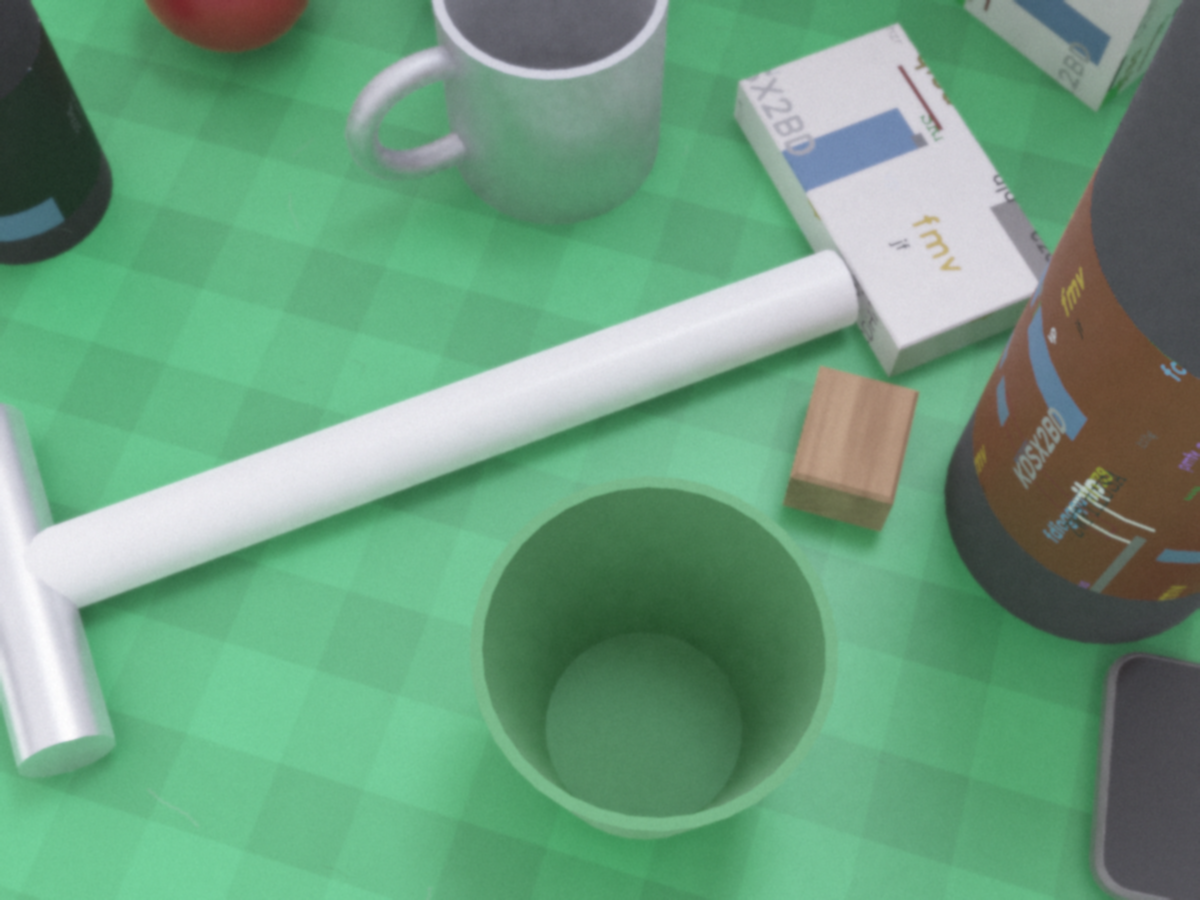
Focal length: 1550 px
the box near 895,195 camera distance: 0.504 metres.
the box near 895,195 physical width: 0.064 metres.
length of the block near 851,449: 0.044 metres.
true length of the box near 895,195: 0.114 metres.
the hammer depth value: 0.458 metres.
